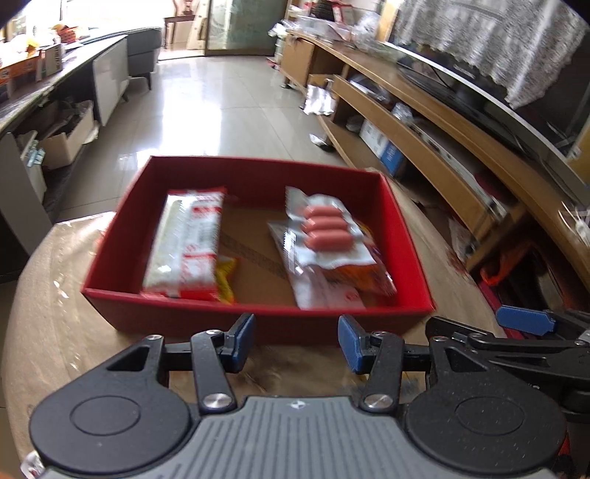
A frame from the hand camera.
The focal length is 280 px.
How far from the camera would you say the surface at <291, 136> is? Around 101.7cm.
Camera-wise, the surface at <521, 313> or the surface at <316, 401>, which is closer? The surface at <316, 401>.
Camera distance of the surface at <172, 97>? Around 115.1cm.
